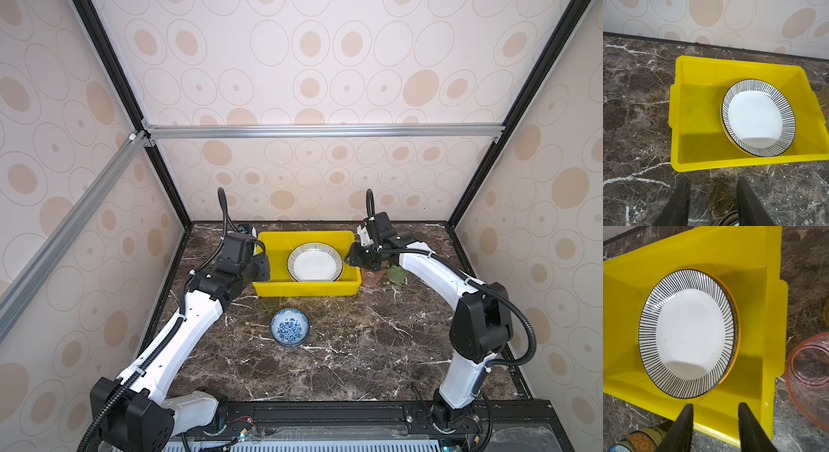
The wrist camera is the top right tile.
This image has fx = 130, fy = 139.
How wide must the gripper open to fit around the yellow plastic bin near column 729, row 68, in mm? Roughly 242 mm
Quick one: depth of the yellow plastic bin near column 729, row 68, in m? Roughly 0.344 m
